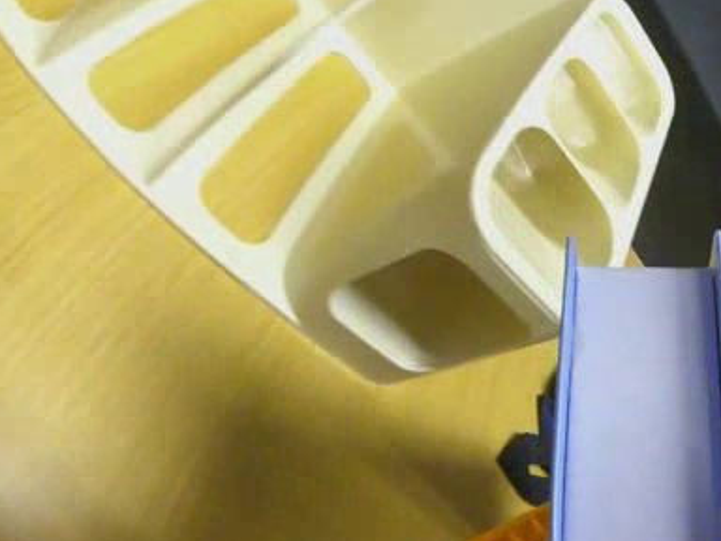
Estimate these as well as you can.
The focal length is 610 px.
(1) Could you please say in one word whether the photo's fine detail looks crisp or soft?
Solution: Soft
(2) So how far away from us is the surface at x=209, y=175 in this picture (inches)? Roughly is fine. Just the number.
Solution: 12
(3) Looking at this photo, what's the depth of the surface at x=361, y=36 (inches)? Roughly is fine. Just the number.
Solution: 15
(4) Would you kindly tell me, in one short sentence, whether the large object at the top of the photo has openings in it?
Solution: Yes, it has several rounded openings.
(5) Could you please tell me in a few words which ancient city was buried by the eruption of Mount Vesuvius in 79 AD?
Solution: Pompeii, in Roman Italy
(6) Is the spot at x=329, y=47 more distant from the camera than 6.7 inches?
Solution: Yes.
(7) Estimate depth: the surface at x=400, y=406. I need it in inches. Roughly is fine. Just the number.
Solution: 13
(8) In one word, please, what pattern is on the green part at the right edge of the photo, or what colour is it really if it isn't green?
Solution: Blue
